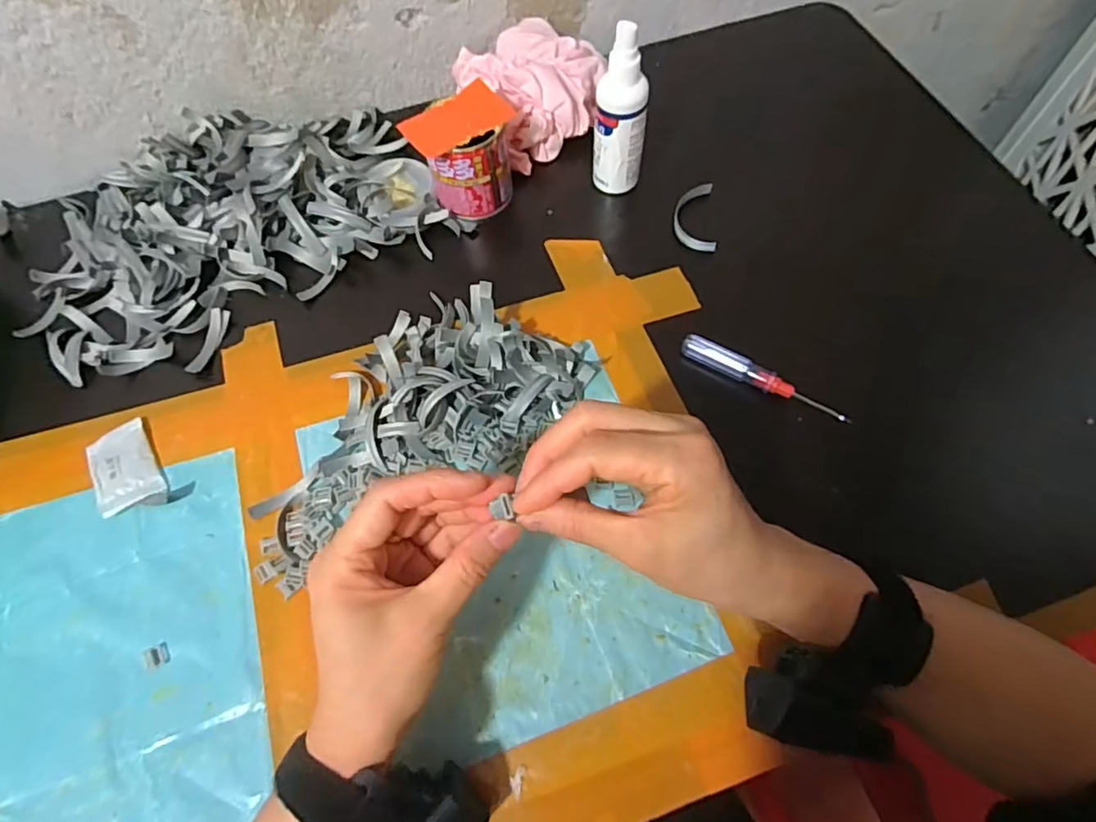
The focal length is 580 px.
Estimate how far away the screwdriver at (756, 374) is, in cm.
40.7
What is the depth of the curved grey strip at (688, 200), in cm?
48.5
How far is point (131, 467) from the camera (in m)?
0.389
